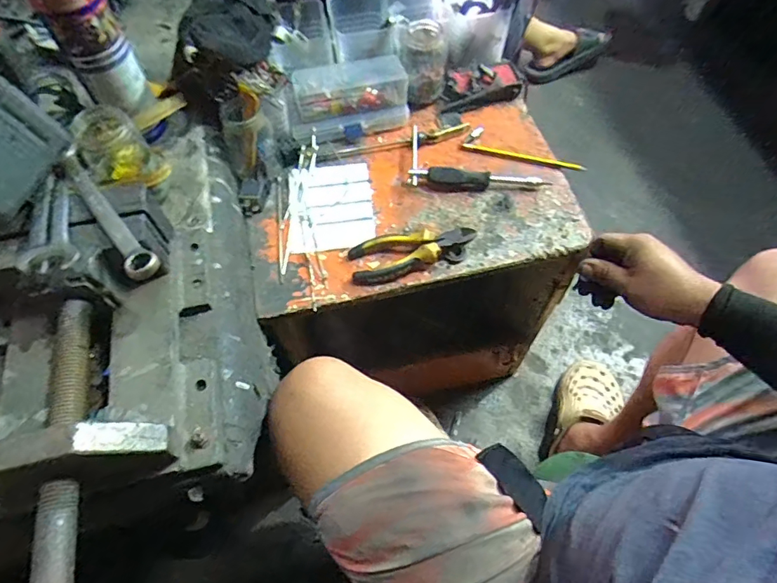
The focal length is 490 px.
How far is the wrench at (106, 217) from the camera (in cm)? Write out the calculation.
Opposite edges: (61, 160), (155, 275)
True size across the line of sight ≈ 13.3 cm
Size in the image = sqrt((155 - 61)^2 + (275 - 160)^2) = 149 px
Depth = focal length * true size / size in the image = 490 * 13.3 / 149 = 43.7 cm
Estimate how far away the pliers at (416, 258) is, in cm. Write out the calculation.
Opposite edges: (354, 272), (475, 237)
True size across the line of sight ≈ 15.6 cm
Size in the image = sqrt((475 - 354)^2 + (272 - 237)^2) = 126 px
Depth = focal length * true size / size in the image = 490 * 15.6 / 126 = 60.7 cm
